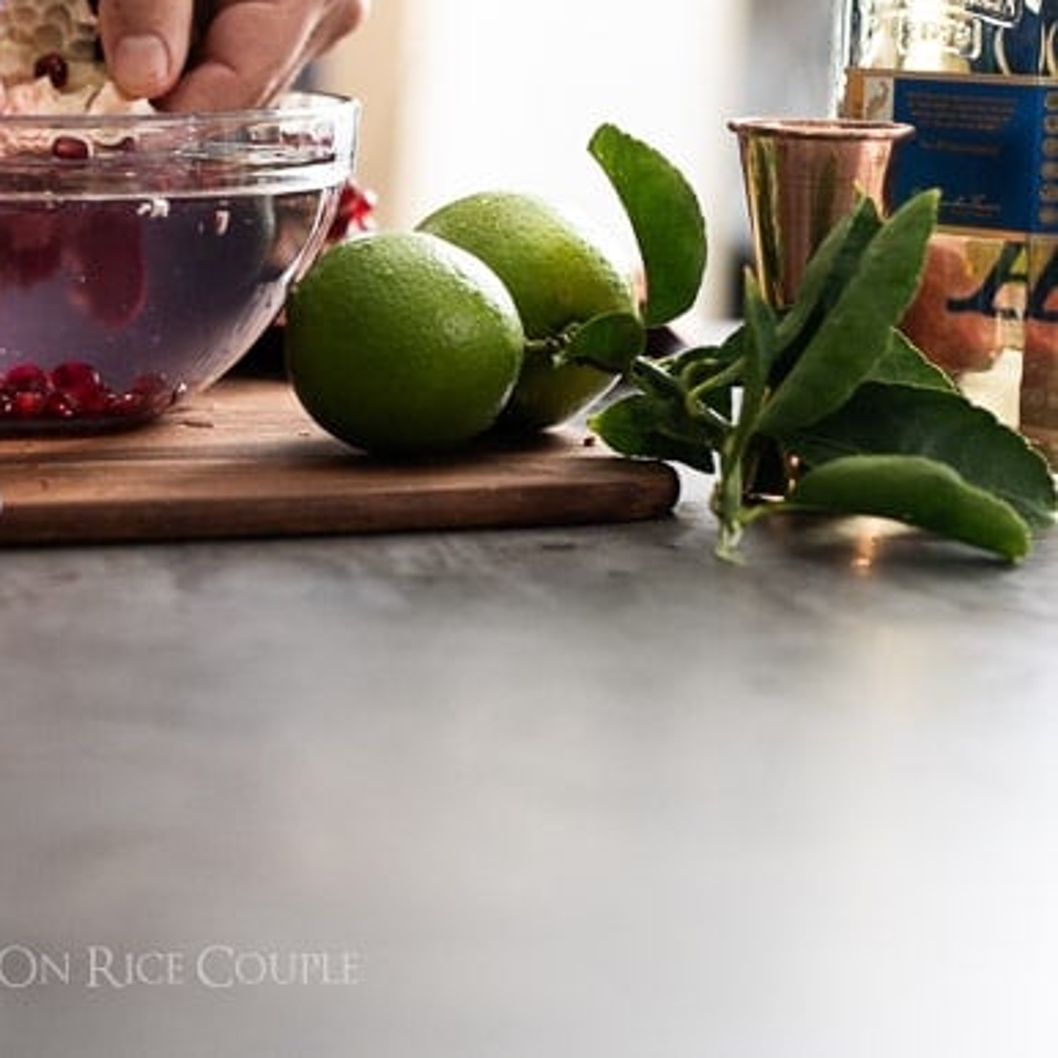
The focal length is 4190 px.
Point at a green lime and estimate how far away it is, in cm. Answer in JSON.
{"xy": [401, 343], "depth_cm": 109.4}
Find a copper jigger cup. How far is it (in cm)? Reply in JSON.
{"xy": [807, 185], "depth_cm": 111.4}
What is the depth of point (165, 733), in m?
0.90
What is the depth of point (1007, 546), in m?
1.03
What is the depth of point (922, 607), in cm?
100.9
